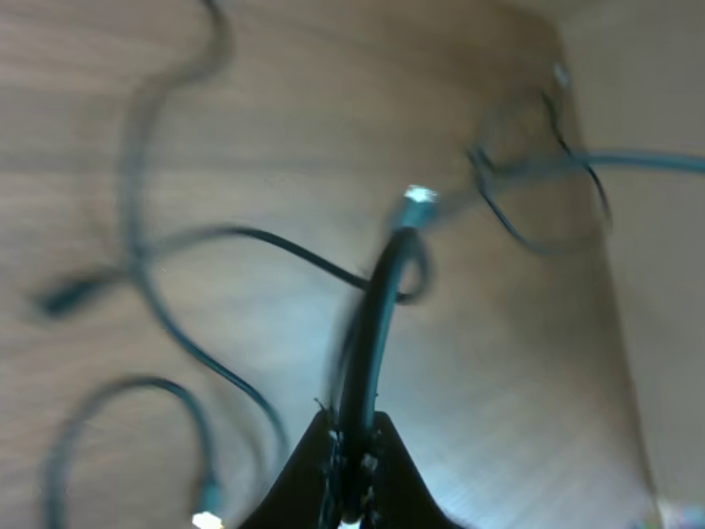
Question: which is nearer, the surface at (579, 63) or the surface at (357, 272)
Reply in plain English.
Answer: I'd say the surface at (357, 272).

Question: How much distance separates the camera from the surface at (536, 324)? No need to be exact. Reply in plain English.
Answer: About 596 mm from the camera.

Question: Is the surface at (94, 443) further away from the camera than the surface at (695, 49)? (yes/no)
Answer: No.

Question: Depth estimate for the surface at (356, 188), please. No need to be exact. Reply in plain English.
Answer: It's about 435 mm away.

